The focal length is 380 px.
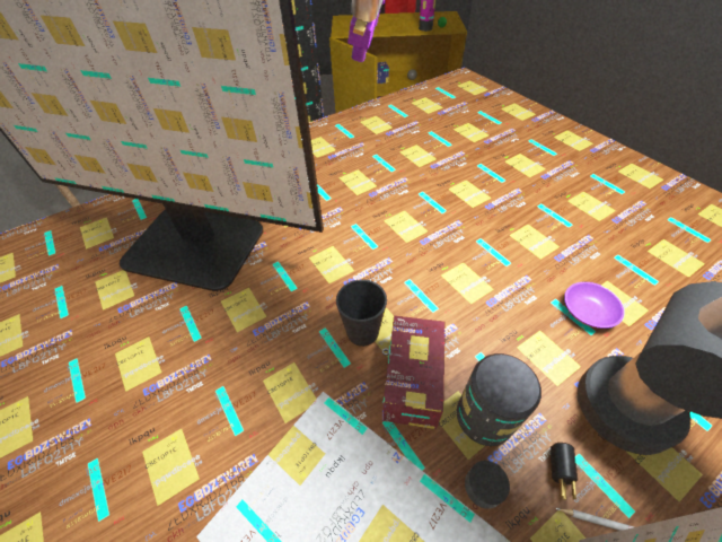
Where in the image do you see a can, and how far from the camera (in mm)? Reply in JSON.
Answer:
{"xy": [498, 399], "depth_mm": 404}

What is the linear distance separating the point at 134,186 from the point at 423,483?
1.994ft

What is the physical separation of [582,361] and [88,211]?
3.083 ft

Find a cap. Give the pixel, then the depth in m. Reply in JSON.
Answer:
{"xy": [486, 484], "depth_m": 0.426}

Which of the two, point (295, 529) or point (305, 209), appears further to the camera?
point (305, 209)

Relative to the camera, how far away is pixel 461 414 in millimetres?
472

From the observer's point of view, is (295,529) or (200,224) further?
(200,224)

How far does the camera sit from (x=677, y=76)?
29.22 inches

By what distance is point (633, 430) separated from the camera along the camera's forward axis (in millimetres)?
451

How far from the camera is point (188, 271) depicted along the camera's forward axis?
2.165 ft

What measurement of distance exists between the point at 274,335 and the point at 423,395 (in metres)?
0.250

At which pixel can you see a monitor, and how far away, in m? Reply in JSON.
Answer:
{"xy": [166, 120], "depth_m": 0.494}

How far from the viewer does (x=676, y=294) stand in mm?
410

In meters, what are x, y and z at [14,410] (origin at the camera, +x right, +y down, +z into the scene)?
(-0.474, 0.190, 0.523)

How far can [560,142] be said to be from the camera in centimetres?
89.4

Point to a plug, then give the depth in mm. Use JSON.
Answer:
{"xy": [564, 466], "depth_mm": 433}

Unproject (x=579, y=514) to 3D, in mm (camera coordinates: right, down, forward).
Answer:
(242, 269, 423)

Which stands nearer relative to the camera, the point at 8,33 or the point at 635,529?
the point at 635,529

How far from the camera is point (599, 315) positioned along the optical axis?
1.931 feet

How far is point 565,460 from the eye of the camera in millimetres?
437

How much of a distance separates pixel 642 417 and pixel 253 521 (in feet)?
1.521
